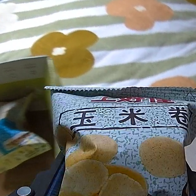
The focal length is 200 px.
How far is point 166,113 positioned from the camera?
0.09 m

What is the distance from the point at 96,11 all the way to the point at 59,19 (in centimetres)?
17.6

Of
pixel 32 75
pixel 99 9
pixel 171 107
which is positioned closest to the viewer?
pixel 171 107

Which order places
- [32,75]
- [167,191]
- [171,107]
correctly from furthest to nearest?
[32,75] > [171,107] > [167,191]

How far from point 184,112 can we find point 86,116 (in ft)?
0.17

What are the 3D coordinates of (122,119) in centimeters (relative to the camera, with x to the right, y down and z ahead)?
(1.2, 1.1, 9.3)

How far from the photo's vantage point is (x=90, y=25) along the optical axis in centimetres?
80.2

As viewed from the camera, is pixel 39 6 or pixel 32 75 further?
pixel 39 6

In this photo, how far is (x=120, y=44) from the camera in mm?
732

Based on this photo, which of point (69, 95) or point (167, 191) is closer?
point (167, 191)

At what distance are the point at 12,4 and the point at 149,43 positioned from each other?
0.81m

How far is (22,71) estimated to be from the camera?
292 millimetres

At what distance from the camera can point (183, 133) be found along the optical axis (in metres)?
0.08

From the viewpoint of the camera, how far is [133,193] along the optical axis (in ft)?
0.23

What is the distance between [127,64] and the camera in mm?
684

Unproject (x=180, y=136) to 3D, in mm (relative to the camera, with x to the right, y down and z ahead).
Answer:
(38, 18, 83)

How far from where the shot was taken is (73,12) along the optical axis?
85.7 centimetres

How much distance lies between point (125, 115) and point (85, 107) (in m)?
0.02

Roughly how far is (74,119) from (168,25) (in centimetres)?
80.4

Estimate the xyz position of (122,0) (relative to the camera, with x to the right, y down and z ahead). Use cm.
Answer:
(10.9, -48.1, 86.8)

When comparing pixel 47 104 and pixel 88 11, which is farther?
pixel 88 11

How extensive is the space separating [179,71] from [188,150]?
368 mm

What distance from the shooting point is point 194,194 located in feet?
0.23
